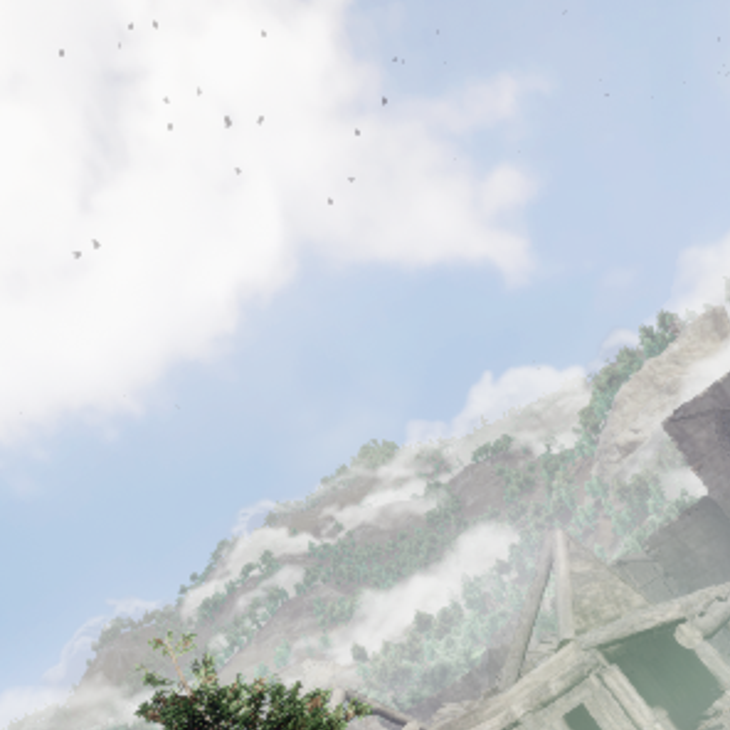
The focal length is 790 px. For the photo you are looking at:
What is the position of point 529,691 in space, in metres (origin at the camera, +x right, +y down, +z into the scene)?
(3.85, 7.69, 17.16)

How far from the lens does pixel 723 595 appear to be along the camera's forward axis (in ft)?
67.7

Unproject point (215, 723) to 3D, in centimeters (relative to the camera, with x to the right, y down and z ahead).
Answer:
(-177, 433, 898)

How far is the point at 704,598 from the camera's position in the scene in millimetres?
18851

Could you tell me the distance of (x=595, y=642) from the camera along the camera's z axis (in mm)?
16547

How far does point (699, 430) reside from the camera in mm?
40454

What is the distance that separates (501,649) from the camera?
41.9 meters

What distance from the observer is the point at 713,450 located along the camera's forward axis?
3983cm

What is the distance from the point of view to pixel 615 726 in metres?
15.9

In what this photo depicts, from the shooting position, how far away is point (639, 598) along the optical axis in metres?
23.2

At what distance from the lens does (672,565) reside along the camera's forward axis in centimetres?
4146
